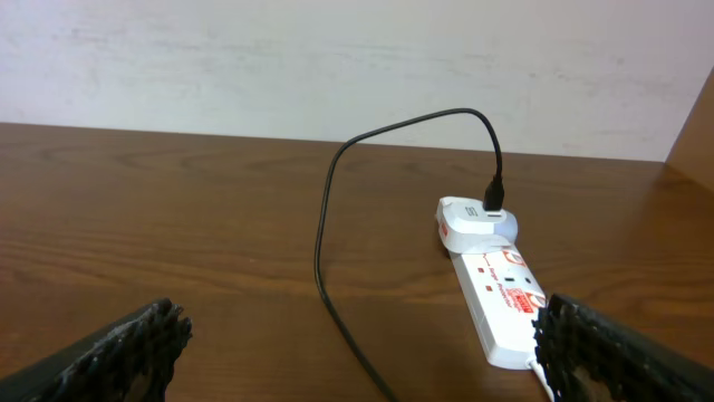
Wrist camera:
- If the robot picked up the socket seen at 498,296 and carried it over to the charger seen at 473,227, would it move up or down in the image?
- up
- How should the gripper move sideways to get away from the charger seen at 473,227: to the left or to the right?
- left
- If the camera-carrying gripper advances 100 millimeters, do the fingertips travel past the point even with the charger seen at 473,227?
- nope
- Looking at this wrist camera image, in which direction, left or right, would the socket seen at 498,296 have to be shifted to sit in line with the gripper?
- left
